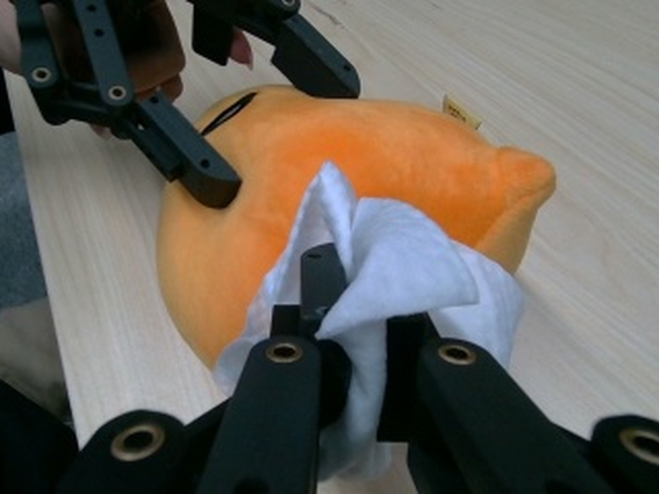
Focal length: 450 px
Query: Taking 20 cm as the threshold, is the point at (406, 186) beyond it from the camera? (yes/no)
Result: No.
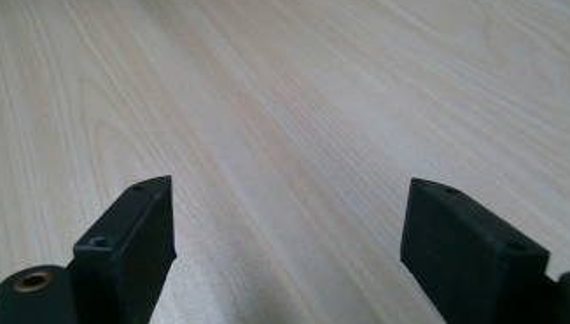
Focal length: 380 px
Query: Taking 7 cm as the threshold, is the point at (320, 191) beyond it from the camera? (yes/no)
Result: Yes.
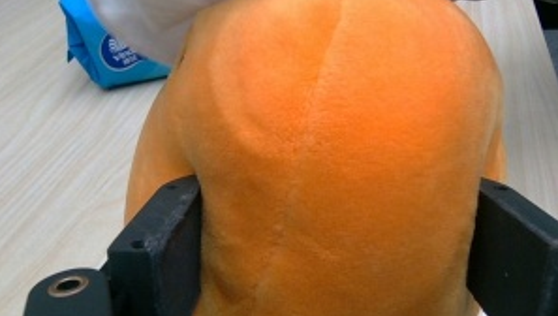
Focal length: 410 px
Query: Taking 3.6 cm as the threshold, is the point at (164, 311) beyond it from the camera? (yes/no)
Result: Yes.
